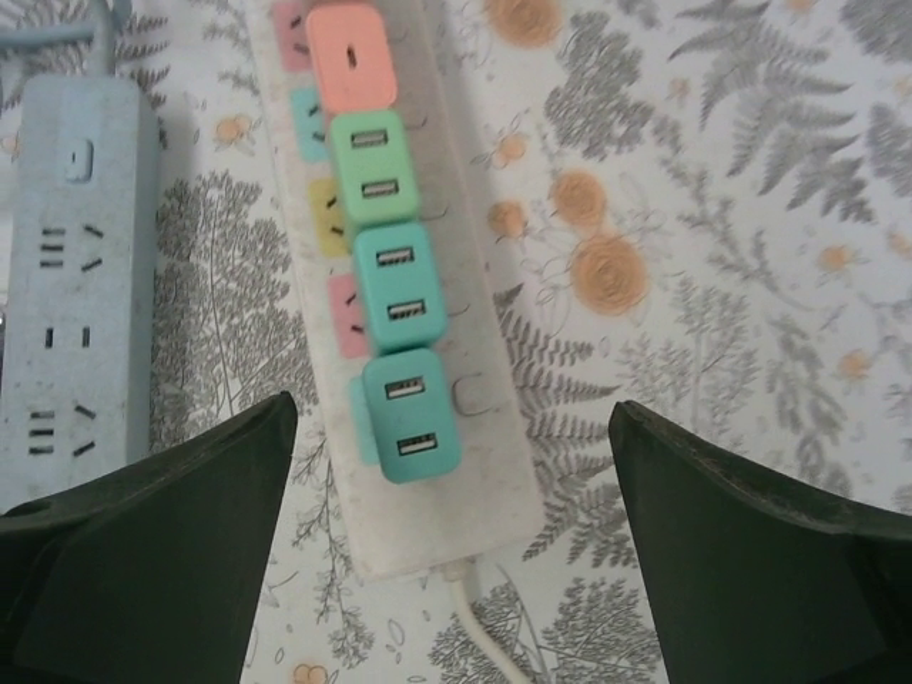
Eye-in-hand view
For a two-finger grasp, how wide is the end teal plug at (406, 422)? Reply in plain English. The span of the end teal plug at (406, 422) from edge to edge is 0.025 metres.
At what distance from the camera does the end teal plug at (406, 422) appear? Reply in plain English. The end teal plug at (406, 422) appears at a camera distance of 0.176 metres.
